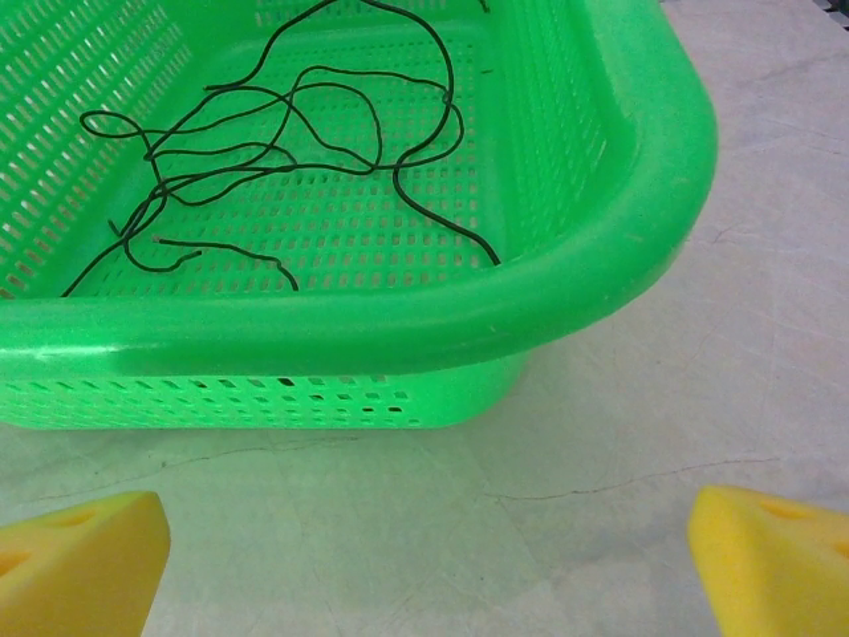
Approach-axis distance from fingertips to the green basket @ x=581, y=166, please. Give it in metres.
Roughly 0.074 m
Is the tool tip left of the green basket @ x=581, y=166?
Yes
